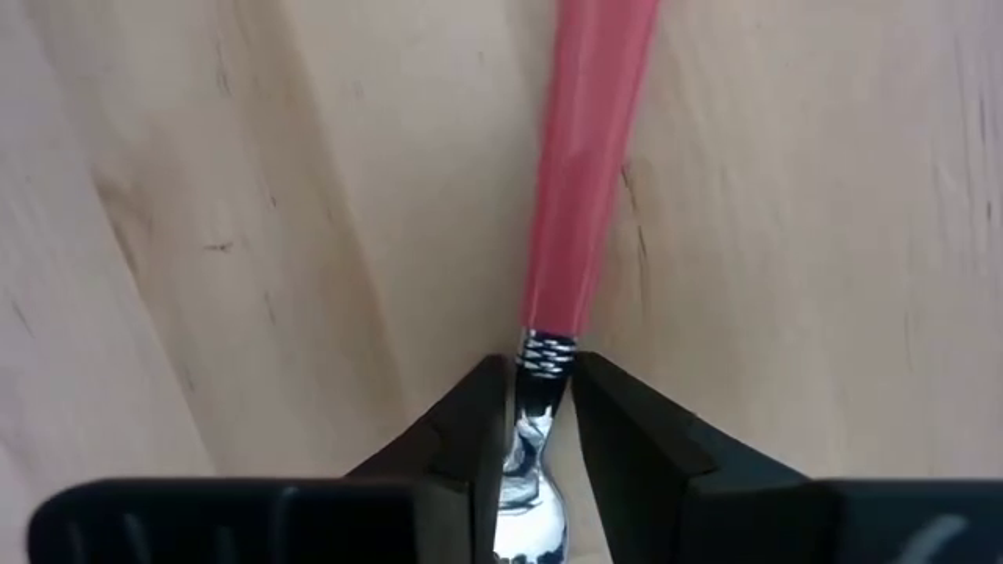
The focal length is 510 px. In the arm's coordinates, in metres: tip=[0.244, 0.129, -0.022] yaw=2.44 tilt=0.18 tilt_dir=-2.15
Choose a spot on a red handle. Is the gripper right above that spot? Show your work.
Red handle: at (604, 25)
Going straight down, the gripper lands at: (547, 371)
Gap right in the image ≈ 0.007 m
Gap up in the image ≈ 0.065 m
Image right, in the arm's axes = (cos(yaw), sin(yaw)) = (cos(2.44), sin(2.44)) = (-0.764, 0.645)
Image up, in the arm's axes = (-sin(yaw), cos(yaw)) = (-0.645, -0.764)
Move = gap right · image right + gap up · image up = 0.007 · (-0.764, 0.645) + 0.065 · (-0.645, -0.764) = (-0.047, -0.045) m
New position = tip + move = (0.244, 0.129) + (-0.047, -0.045) = (0.197, 0.084) m
Distance to move = √((-0.047)² + (-0.045)²) = 0.065 m
Lined up (within 0.02 m)? 0.065 ≥ 0.02, so no
